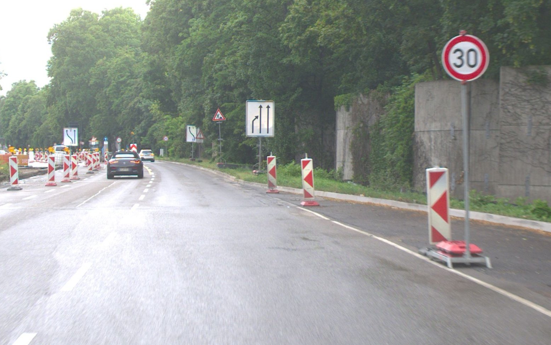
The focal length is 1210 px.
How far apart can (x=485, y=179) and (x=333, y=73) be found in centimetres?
3163

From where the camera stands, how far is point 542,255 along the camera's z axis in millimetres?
17769

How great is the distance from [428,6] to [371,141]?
16626mm

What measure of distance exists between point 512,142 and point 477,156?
4890mm

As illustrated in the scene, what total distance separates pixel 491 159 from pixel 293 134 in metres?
26.6

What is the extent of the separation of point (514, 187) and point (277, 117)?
2428 cm

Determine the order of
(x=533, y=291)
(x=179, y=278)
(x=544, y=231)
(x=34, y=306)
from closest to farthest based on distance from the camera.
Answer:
(x=34, y=306), (x=533, y=291), (x=179, y=278), (x=544, y=231)

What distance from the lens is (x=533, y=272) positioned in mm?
15558

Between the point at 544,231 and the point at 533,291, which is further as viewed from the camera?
the point at 544,231

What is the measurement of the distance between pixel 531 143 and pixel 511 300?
19.0 m

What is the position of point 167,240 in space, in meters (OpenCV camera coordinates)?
(-1.79, 1.12, 20.12)

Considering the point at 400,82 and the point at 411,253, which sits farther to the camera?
the point at 400,82

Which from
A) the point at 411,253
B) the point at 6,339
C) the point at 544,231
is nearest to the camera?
the point at 6,339

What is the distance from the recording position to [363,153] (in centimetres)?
5252

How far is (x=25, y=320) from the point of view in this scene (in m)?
10.8

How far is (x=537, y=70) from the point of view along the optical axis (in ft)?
101

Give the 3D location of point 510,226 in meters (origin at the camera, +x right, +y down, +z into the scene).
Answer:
(4.63, 1.05, 23.88)

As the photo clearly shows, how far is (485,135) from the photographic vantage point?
1408 inches

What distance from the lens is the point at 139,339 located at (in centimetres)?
975

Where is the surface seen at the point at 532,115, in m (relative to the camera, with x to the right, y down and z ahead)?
(6.51, -1.45, 30.82)

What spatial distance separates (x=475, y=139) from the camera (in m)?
36.0

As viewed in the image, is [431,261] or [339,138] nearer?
[431,261]

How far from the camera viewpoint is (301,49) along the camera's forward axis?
6257cm
